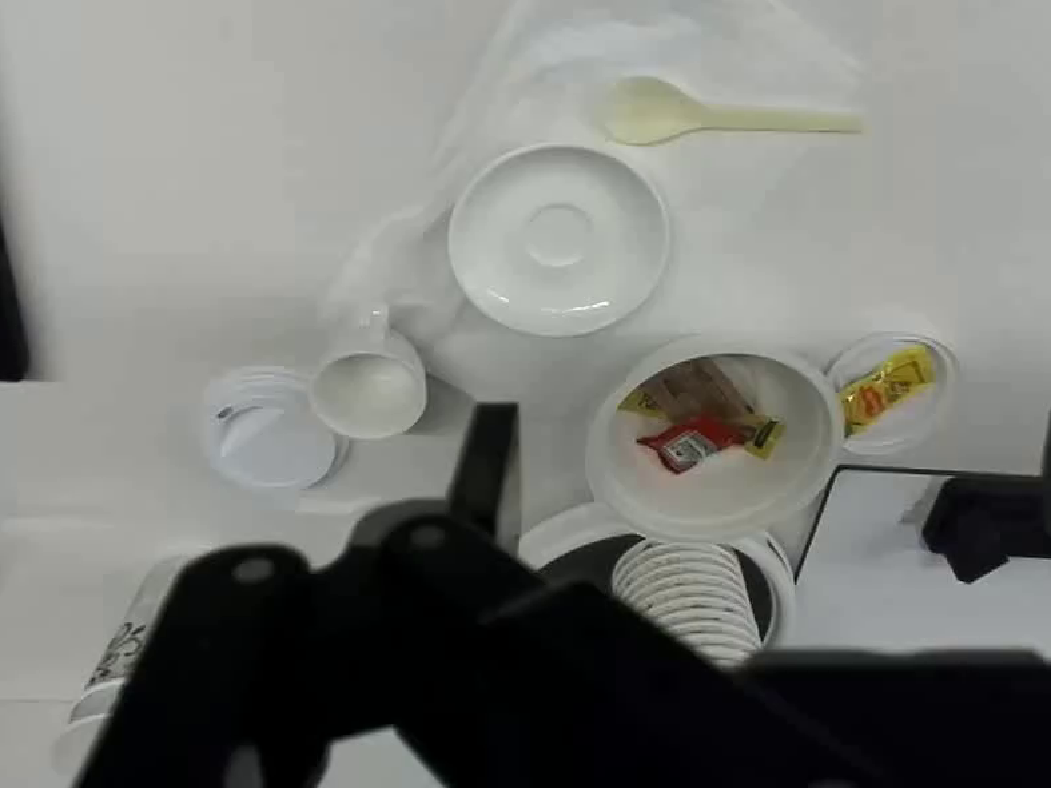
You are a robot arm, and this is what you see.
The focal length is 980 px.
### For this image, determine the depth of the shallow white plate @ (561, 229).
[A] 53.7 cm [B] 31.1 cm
[A]

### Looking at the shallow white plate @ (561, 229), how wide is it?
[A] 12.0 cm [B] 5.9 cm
[A]

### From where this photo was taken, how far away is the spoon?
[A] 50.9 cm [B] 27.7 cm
[A]

